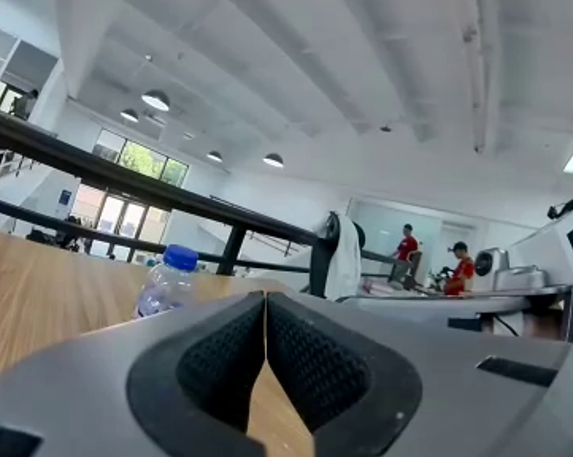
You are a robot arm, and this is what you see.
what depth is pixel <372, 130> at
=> approximately 5.66 m
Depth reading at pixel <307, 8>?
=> approximately 2.49 m
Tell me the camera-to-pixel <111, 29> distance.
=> approximately 3.14 m
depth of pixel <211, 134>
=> approximately 7.36 m
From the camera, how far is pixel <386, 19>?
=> approximately 2.28 m
